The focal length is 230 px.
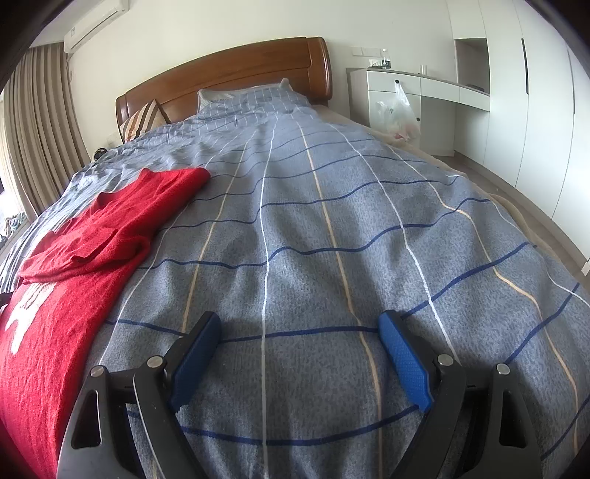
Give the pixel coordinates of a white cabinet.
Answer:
(409,96)

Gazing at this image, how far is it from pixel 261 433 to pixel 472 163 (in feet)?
7.80

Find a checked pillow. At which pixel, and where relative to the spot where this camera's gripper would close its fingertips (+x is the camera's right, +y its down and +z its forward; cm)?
(214, 95), offset (-57.3, -110.5, 105.5)

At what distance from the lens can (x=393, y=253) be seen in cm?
12.2

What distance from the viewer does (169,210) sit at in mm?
190

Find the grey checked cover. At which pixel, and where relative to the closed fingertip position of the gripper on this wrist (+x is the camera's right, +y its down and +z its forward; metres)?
(332, 240), offset (0.019, -0.045, 0.010)

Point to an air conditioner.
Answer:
[96,24]

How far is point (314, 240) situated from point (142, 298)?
118 mm

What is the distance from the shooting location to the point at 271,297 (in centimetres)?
11.4

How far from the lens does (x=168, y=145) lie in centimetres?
74.4

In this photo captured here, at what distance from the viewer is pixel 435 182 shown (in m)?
0.16

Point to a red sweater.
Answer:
(85, 258)

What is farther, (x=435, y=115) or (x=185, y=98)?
(x=435, y=115)

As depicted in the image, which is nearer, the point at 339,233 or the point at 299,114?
the point at 339,233

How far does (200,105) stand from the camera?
46.79 inches

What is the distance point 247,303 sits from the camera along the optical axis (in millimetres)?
115

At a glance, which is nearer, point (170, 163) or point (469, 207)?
point (469, 207)

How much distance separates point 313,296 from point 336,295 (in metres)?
0.01

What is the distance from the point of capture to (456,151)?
1.72 metres

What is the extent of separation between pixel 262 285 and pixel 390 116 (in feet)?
4.88

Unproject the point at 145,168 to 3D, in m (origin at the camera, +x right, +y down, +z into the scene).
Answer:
(-0.254, -0.140, 0.295)

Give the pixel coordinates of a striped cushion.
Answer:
(142, 120)

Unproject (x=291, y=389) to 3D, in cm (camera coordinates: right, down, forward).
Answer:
(-0.3, 5.4, 7.9)
